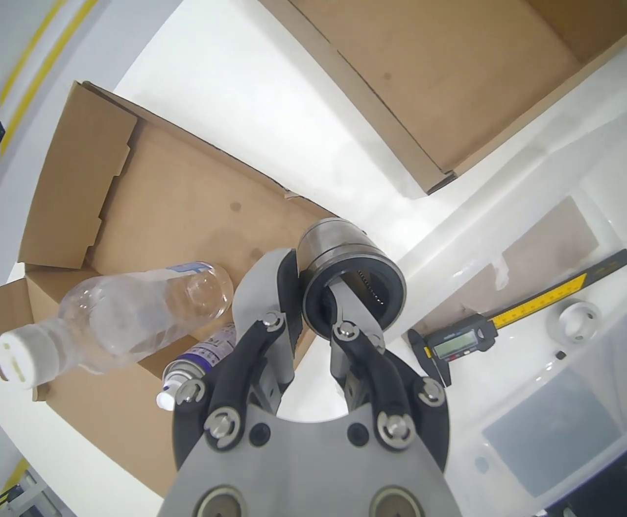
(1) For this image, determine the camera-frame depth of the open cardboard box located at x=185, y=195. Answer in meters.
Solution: About 0.267m.
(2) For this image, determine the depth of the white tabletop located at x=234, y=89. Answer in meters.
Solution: About 0.248m.
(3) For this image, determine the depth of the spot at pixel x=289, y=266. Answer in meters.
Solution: About 0.116m.
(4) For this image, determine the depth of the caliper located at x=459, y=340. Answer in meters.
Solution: About 0.222m.
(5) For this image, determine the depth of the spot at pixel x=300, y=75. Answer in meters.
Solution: About 0.236m.
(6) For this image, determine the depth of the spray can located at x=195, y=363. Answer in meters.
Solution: About 0.187m.
